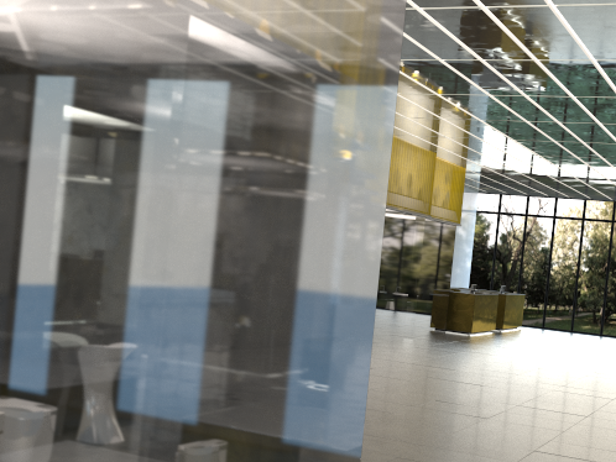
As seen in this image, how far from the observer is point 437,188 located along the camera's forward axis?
117ft

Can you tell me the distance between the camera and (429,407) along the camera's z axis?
1843 centimetres

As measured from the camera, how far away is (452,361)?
27663mm

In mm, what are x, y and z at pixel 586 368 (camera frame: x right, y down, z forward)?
(7565, 3784, 29922)

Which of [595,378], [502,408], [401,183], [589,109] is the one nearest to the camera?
[502,408]

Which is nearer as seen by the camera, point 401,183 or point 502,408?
point 502,408

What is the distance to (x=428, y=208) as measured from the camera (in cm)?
3372

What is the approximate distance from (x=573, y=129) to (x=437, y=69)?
749 cm

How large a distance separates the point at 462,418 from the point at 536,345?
20.6m

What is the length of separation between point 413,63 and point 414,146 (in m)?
13.1

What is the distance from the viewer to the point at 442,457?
13726 mm

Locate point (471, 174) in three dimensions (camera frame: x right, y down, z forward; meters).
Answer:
(6.14, -2.08, 40.80)

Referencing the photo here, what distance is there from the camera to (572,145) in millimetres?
28901

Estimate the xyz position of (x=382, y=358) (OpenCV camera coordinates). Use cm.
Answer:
(185, 315, 2625)

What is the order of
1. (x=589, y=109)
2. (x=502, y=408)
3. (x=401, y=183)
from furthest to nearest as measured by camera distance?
(x=401, y=183) > (x=589, y=109) > (x=502, y=408)

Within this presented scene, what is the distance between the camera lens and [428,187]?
33.5 meters

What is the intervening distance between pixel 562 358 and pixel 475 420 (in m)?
15.9

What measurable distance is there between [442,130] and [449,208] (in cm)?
937

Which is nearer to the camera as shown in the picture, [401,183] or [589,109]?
[589,109]

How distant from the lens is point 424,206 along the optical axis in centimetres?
3336

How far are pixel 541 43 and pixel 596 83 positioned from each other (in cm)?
338

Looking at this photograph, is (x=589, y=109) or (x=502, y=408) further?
(x=589, y=109)

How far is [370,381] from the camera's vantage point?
21253 mm
